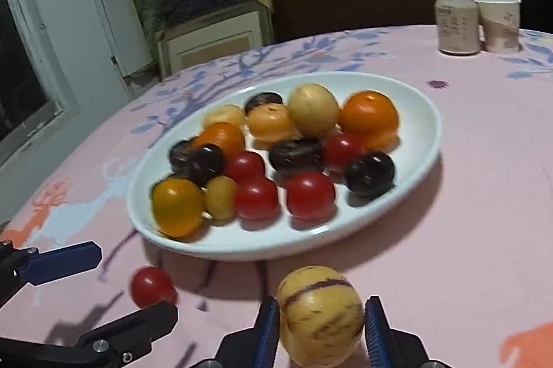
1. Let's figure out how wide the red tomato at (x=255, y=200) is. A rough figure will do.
3 centimeters
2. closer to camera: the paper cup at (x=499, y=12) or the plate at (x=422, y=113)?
The plate
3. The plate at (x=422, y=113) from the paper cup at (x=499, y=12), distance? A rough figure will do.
29 centimeters
